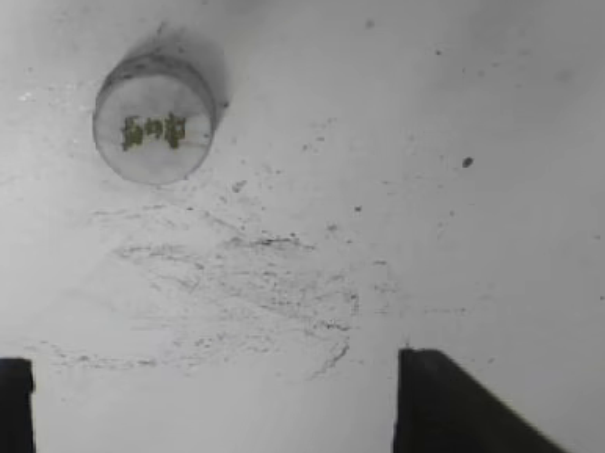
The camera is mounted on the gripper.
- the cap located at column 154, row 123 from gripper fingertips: 3.3 inches
